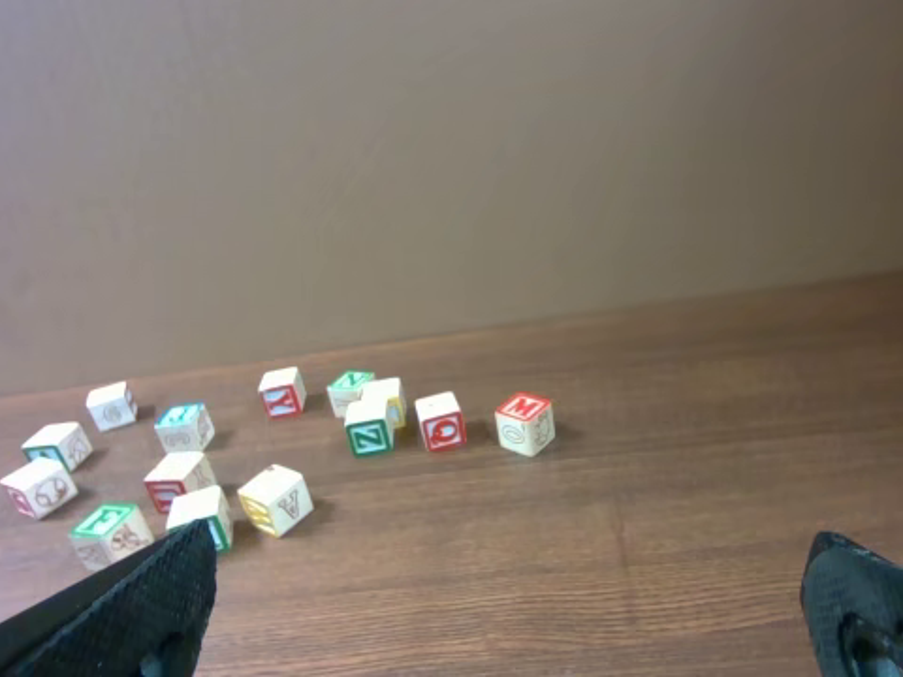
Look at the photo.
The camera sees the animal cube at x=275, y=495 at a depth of 38.2 cm.
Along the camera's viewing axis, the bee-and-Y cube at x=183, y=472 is 41.5 cm out.
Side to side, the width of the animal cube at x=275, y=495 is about 4.1 cm.
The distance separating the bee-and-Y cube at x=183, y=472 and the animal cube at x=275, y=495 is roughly 8.4 cm.
